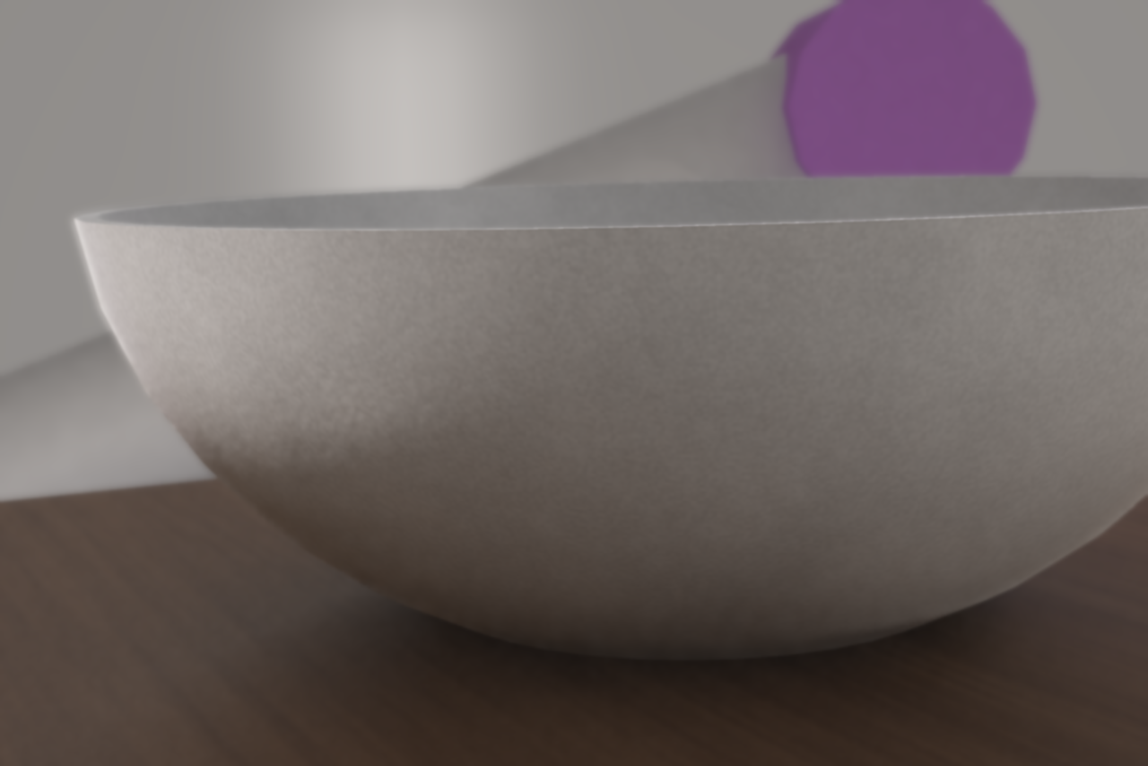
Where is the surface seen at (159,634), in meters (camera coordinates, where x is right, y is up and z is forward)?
(-0.062, -0.037, 0.272)

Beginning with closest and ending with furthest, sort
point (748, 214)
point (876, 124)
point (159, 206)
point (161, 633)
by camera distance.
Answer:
point (161, 633)
point (159, 206)
point (748, 214)
point (876, 124)

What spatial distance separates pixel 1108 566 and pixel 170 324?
0.519 ft

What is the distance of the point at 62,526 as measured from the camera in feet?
1.155

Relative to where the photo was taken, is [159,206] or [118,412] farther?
[118,412]

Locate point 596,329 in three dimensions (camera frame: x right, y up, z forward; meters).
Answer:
(0.002, 0.006, 0.198)

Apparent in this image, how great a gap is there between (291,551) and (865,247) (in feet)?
0.525

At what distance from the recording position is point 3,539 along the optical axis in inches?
13.44

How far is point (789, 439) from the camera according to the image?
0.204 m

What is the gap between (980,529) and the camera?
22.3 centimetres

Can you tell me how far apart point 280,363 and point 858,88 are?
22.63 inches

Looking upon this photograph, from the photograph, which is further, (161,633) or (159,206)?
(159,206)

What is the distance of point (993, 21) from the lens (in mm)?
756

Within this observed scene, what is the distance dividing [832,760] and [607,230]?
67 mm

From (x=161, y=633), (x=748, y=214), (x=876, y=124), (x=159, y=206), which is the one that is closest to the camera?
(x=161, y=633)

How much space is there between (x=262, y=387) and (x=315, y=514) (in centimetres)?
2.2

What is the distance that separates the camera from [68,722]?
232 mm

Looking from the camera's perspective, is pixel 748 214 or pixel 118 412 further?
pixel 118 412

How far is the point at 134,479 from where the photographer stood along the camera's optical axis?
0.798m

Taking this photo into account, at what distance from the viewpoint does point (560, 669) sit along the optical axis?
24.9 centimetres

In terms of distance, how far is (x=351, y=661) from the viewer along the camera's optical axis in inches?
10.06

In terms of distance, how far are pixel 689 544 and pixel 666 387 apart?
0.079ft

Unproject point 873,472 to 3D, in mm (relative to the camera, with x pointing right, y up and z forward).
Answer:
(34, -10, 209)
